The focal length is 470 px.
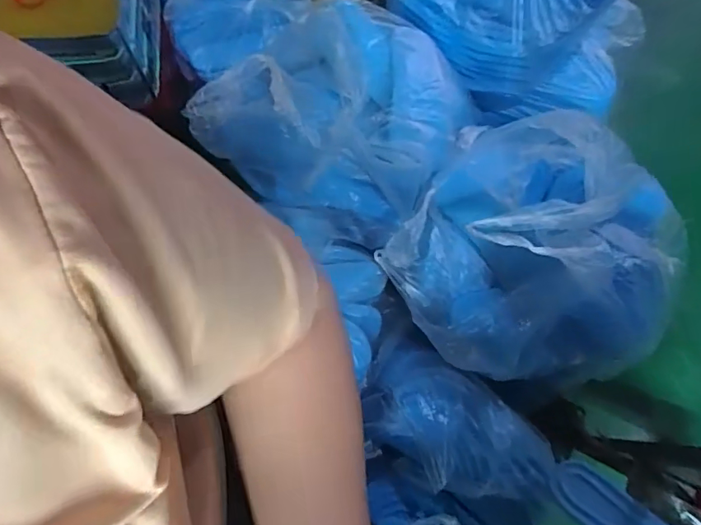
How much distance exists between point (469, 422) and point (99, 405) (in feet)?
1.831

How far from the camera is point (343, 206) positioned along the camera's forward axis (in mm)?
687

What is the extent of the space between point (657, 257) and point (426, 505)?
0.460 m

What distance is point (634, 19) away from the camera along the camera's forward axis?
821 millimetres

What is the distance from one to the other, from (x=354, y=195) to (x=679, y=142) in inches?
29.58

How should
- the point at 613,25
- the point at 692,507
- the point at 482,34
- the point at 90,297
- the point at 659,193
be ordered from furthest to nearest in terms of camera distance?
1. the point at 613,25
2. the point at 482,34
3. the point at 659,193
4. the point at 692,507
5. the point at 90,297

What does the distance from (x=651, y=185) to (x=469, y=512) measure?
0.499 m

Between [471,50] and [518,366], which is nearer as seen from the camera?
[518,366]

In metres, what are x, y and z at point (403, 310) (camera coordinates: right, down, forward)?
(0.087, 0.080, 0.781)

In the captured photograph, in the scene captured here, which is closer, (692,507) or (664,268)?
(692,507)

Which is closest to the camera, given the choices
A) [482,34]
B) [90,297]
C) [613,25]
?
[90,297]

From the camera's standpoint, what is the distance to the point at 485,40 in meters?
0.713

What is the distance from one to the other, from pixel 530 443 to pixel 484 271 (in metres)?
0.232

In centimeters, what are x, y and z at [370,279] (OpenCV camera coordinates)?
(2.9, 2.5, 69.9)

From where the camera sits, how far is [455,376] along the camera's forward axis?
63.9cm

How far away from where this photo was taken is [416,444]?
0.617 metres

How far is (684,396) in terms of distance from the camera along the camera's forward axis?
2.721 ft

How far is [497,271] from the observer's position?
0.634 metres

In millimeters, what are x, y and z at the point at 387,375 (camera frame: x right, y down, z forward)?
(51, 156, 649)

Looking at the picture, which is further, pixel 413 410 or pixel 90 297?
pixel 413 410

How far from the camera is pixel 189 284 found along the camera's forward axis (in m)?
0.175

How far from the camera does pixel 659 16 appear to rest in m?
1.001

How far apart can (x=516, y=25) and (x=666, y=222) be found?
14.11 inches
